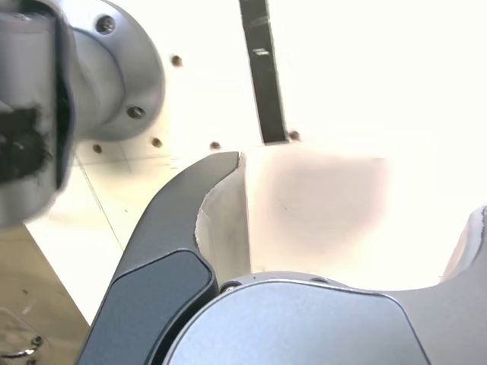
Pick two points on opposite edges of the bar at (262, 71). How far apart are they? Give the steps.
Real span ~ 1.8 cm
Endpoints: (251, 73), (276, 69)
Span in pixels = sqrt((276 - 251)**2 + (73 - 69)**2) = 25 px
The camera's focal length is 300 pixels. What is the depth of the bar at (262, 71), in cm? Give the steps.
Distance from the camera = focal length * real span / span in pixels = 300 * 1.8 / 25 = 21.6 cm
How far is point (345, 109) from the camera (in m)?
0.217
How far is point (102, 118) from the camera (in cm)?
20.5
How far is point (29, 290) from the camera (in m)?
1.574
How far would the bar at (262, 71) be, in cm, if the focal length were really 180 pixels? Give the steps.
Distance from the camera = focal length * real span / span in pixels = 180 * 1.8 / 25 = 13.0 cm
